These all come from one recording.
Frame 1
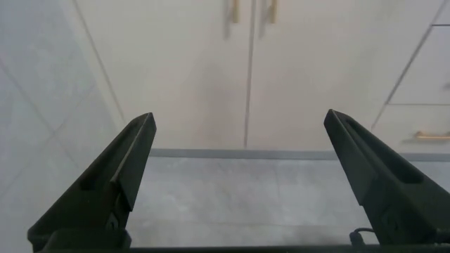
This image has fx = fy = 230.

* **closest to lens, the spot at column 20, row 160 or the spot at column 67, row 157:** The spot at column 20, row 160.
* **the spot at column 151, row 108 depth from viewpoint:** 27.1 inches.
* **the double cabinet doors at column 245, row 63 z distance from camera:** 22.5 inches.
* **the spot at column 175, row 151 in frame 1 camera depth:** 35.1 inches.
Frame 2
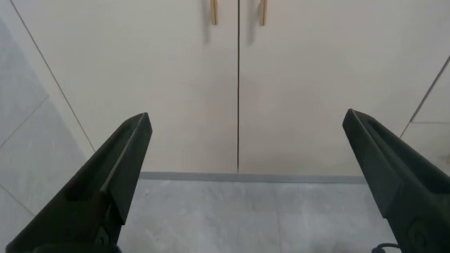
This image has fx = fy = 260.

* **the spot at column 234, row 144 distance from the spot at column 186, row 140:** 4.8 inches.
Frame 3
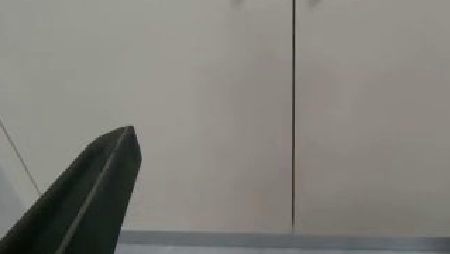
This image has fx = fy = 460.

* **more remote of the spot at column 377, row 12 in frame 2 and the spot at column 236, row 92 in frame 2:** The spot at column 236, row 92 in frame 2.
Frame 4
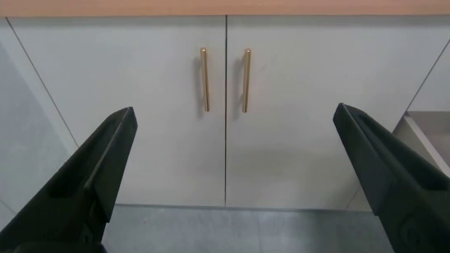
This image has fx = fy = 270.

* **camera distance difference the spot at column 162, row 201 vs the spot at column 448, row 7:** 17.0 inches.
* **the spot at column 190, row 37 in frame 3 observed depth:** 20.4 inches.
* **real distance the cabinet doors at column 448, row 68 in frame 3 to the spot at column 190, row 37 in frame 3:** 11.4 inches.
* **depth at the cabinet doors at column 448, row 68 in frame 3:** 19.3 inches.
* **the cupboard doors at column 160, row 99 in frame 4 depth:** 22.3 inches.
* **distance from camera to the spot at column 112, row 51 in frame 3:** 21.4 inches.
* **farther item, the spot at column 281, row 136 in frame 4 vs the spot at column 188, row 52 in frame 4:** The spot at column 281, row 136 in frame 4.
